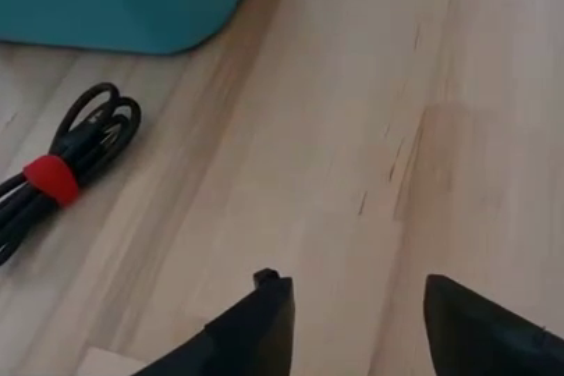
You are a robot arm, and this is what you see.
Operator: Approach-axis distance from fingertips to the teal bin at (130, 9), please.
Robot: about 7.1 inches
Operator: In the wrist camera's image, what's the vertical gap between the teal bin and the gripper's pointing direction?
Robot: 3.2 inches up
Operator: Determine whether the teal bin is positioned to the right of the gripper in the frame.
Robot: no
